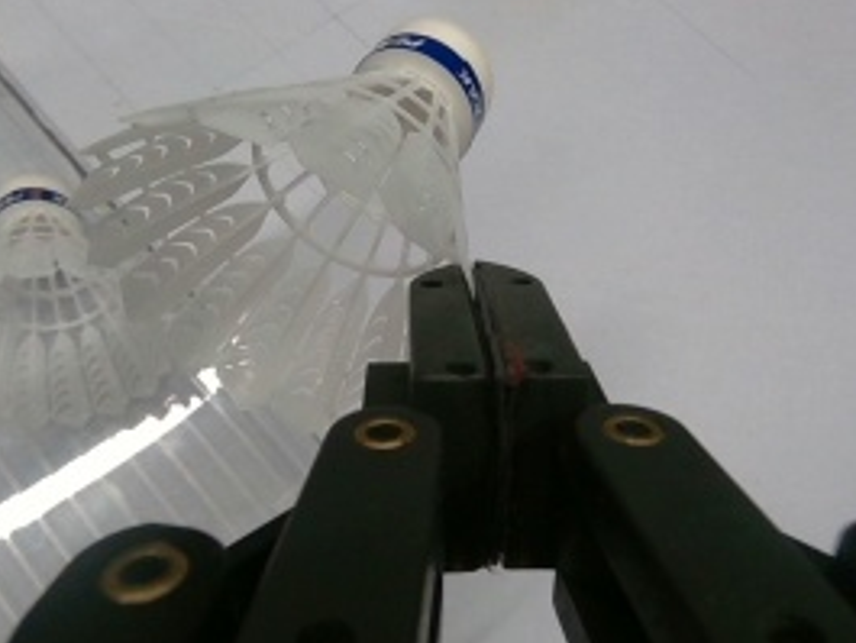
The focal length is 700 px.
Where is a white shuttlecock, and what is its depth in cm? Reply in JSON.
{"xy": [37, 353], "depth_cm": 22.9}
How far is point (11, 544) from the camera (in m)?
0.210
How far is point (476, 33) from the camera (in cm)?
29.4
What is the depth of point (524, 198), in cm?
26.9
